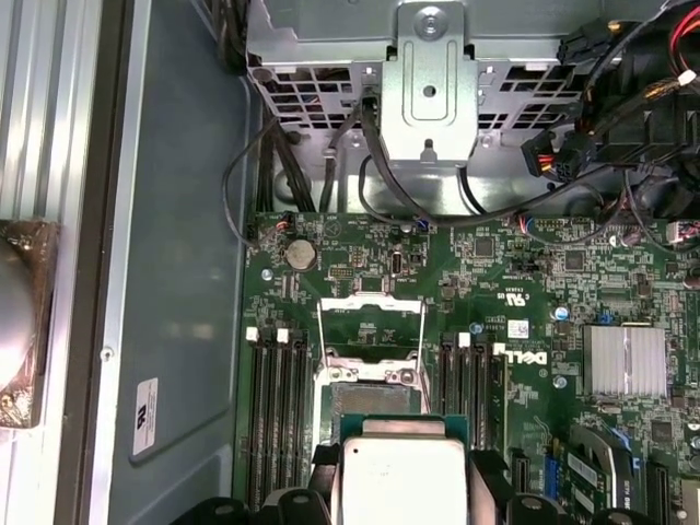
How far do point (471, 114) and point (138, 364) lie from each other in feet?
0.63

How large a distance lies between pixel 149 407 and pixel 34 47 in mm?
353

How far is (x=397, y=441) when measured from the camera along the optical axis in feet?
0.46

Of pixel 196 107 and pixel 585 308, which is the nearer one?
pixel 196 107

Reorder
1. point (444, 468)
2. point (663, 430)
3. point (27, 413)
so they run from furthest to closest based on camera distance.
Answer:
point (27, 413)
point (663, 430)
point (444, 468)

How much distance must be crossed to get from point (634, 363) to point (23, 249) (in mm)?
442

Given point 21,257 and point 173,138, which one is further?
point 21,257

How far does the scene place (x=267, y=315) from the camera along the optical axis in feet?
0.97

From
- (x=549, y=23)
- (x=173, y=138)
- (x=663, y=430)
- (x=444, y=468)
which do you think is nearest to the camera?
(x=444, y=468)

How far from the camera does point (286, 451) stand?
28.5 centimetres

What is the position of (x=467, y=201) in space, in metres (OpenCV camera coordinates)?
(0.083, -0.047, 0.305)

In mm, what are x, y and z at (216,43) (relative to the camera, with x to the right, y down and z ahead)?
(-77, -129, 245)

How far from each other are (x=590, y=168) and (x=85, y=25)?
412 mm

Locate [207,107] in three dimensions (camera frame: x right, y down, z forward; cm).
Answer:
(-7.9, -8.8, 23.7)

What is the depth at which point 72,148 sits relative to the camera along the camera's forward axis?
0.35 metres

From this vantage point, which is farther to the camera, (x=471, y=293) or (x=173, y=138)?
(x=471, y=293)

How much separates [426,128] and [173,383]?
17.7 cm

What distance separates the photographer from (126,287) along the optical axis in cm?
15.3

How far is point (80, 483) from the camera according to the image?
0.14m

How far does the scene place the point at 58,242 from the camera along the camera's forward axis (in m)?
0.34

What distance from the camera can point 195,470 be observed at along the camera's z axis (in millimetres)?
239

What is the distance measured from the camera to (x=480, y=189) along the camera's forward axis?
304 mm

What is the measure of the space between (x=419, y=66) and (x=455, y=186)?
0.11 meters
